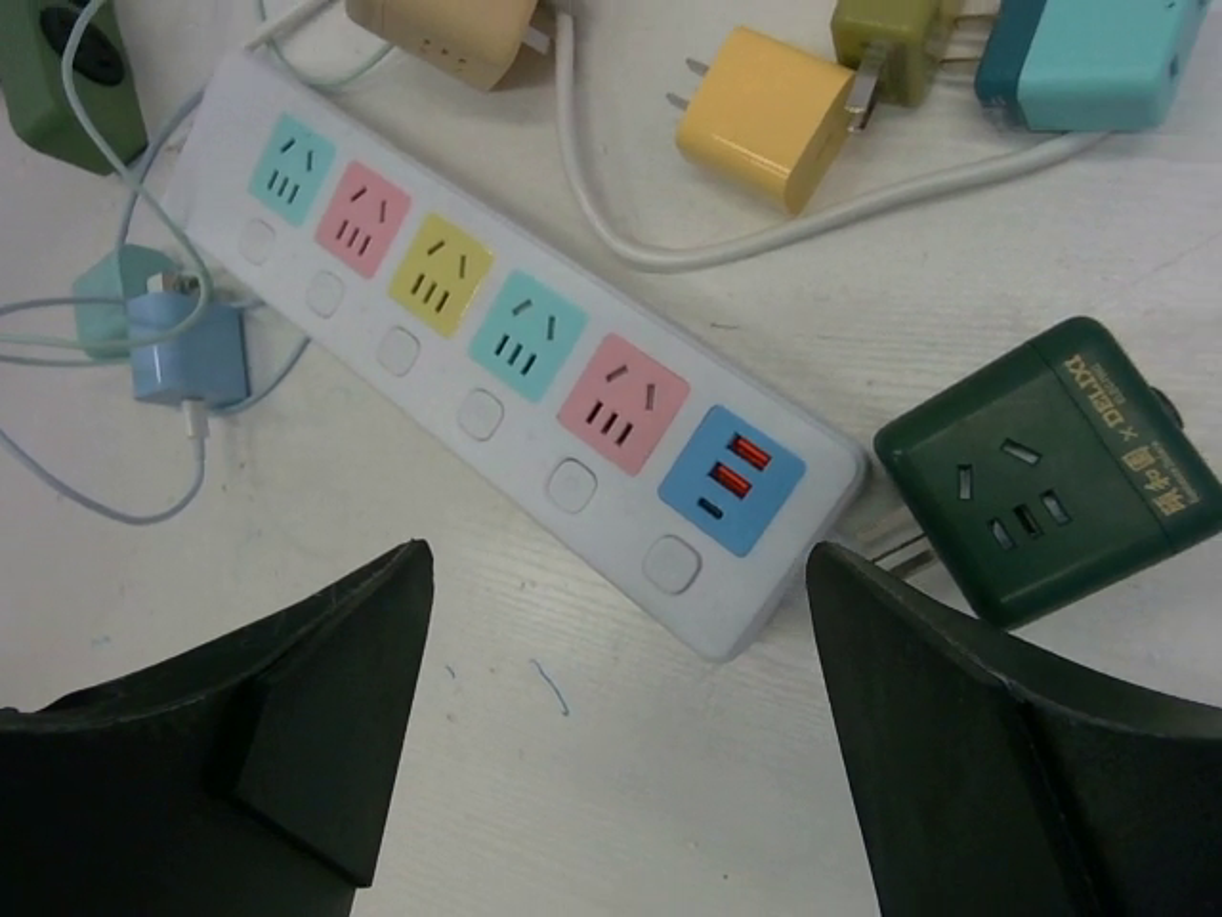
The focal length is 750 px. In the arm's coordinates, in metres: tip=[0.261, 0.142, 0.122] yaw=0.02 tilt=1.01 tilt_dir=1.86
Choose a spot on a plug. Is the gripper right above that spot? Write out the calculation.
Plug: at (1051, 476)
Going straight down, the gripper lands at: (725, 550)
Offset right in the image ≈ 0.081 m
Offset up in the image ≈ 0.017 m
Image right, in the arm's axes = (cos(yaw), sin(yaw)) = (cos(0.02), sin(0.02)) = (1.000, 0.020)
Image up, in the arm's axes = (-sin(yaw), cos(yaw)) = (-0.020, 1.000)
Move = offset right × image right + offset up × image up = 0.081 × (1.000, 0.020) + 0.017 × (-0.020, 1.000) = (0.081, 0.019) m
Target = tip + move = (0.261, 0.142) + (0.081, 0.019) = (0.342, 0.161) m
Distance to move = √(0.081² + 0.019²) = 0.083 m
Lined up (within 0.02 m)? 0.083 ≥ 0.02, so no
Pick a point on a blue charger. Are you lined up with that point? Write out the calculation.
Blue charger: at (1066, 65)
Going straight down, the gripper lands at: (725, 550)
Offset right in the image ≈ 0.091 m
Offset up in the image ≈ 0.122 m
Image right, in the arm's axes = (cos(yaw), sin(yaw)) = (cos(0.02), sin(0.02)) = (1.000, 0.020)
Image up, in the arm's axes = (-sin(yaw), cos(yaw)) = (-0.020, 1.000)
Move = offset right × image right + offset up × image up = 0.091 × (1.000, 0.020) + 0.122 × (-0.020, 1.000) = (0.089, 0.124) m
Target = tip + move = (0.261, 0.142) + (0.089, 0.124) = (0.350, 0.266) m
Distance to move = √(0.089² + 0.124²) = 0.153 m
Lined up (within 0.02 m)? 0.153 ≥ 0.02, so no
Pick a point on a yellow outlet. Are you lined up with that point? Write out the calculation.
Yellow outlet: at (440, 277)
Going straight down, the gripper lands at: (725, 550)
Offset right in the image ≈ -0.098 m
Offset up in the image ≈ 0.092 m
Image right, in the arm's axes = (cos(yaw), sin(yaw)) = (cos(0.02), sin(0.02)) = (1.000, 0.020)
Image up, in the arm's axes = (-sin(yaw), cos(yaw)) = (-0.020, 1.000)
Move = offset right × image right + offset up × image up = -0.098 × (1.000, 0.020) + 0.092 × (-0.020, 1.000) = (-0.100, 0.090) m
Target = tip + move = (0.261, 0.142) + (-0.100, 0.090) = (0.161, 0.232) m
Distance to move = √((-0.100)² + 0.090²) = 0.135 m
Lined up (within 0.02 m)? 0.135 ≥ 0.02, so no
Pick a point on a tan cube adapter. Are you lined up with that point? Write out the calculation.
Tan cube adapter: at (472, 39)
Going straight down, the gripper lands at: (725, 550)
Offset right in the image ≈ -0.076 m
Offset up in the image ≈ 0.164 m
Image right, in the arm's axes = (cos(yaw), sin(yaw)) = (cos(0.02), sin(0.02)) = (1.000, 0.020)
Image up, in the arm's axes = (-sin(yaw), cos(yaw)) = (-0.020, 1.000)
Move = offset right × image right + offset up × image up = -0.076 × (1.000, 0.020) + 0.164 × (-0.020, 1.000) = (-0.079, 0.162) m
Target = tip + move = (0.261, 0.142) + (-0.079, 0.162) = (0.182, 0.304) m
Distance to move = √((-0.079)² + 0.162²) = 0.180 m
Lined up (within 0.02 m)? 0.180 ≥ 0.02, so no
